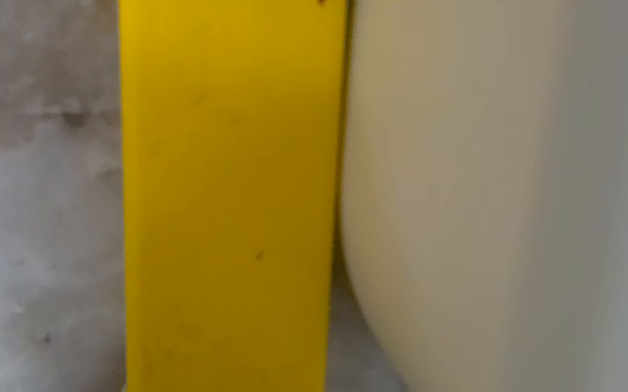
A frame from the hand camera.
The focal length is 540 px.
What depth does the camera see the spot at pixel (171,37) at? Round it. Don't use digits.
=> seven centimetres
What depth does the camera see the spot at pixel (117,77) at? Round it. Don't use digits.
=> eight centimetres
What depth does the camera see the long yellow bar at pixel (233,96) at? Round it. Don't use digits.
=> seven centimetres
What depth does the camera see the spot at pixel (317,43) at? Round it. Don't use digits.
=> seven centimetres
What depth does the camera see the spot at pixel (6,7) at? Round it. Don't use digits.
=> seven centimetres
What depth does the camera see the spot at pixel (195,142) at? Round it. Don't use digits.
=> seven centimetres
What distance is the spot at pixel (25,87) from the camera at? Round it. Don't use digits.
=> seven centimetres
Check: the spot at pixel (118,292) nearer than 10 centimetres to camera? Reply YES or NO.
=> YES
